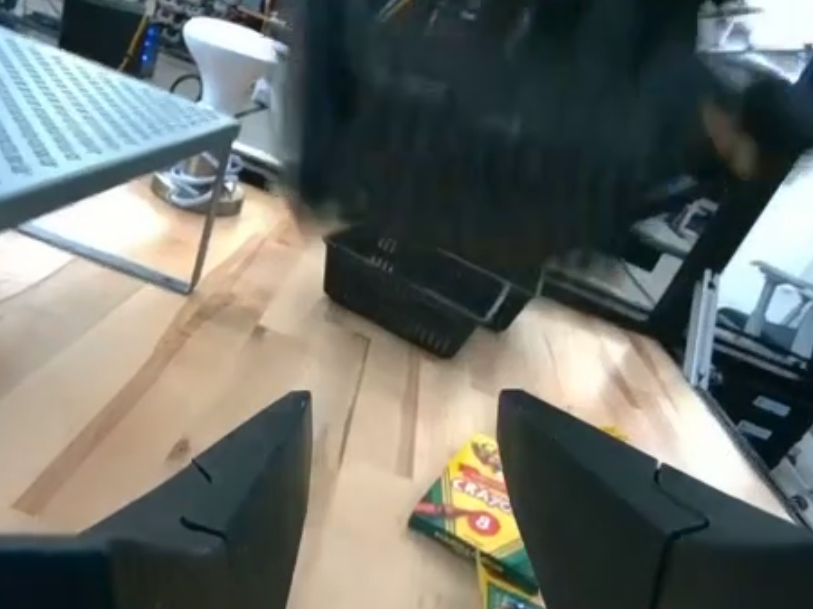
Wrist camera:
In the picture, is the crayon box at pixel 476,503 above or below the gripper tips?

Below

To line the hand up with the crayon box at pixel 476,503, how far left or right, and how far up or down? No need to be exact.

Right: 0.06 m and down: 0.16 m

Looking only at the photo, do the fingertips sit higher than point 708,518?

Yes

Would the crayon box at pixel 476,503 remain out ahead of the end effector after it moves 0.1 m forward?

Yes

